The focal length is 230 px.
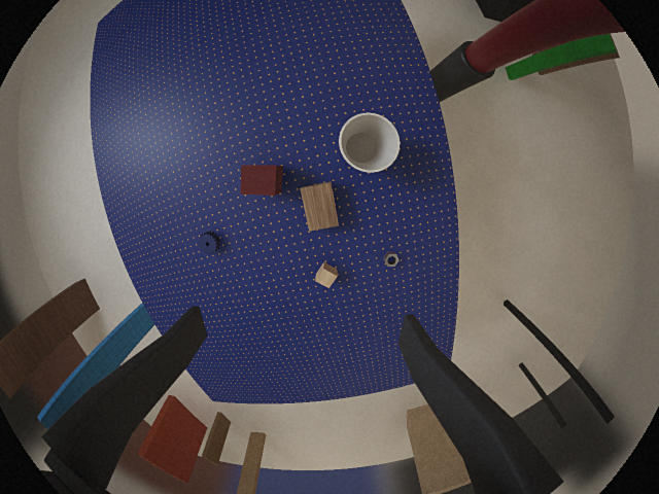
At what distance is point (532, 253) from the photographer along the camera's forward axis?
1301 mm

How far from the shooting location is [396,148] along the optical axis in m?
0.286

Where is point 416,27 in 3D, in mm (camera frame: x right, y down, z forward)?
(513, -1296, 822)

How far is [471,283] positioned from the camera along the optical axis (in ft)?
4.501

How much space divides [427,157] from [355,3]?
0.355 m

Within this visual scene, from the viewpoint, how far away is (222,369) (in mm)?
555

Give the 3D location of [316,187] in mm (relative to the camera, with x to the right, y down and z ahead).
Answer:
(-21, -96, 359)

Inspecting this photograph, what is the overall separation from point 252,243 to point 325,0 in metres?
0.523

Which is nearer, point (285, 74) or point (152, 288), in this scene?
point (285, 74)

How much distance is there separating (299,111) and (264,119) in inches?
2.50

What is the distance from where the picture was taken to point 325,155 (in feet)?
1.218

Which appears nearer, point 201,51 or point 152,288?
point 201,51

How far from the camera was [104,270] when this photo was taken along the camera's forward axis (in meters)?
1.351

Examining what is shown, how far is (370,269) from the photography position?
0.442 metres

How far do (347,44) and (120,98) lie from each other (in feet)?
1.769

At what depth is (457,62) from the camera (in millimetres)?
299

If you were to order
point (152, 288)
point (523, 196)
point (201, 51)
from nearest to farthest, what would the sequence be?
point (201, 51), point (152, 288), point (523, 196)
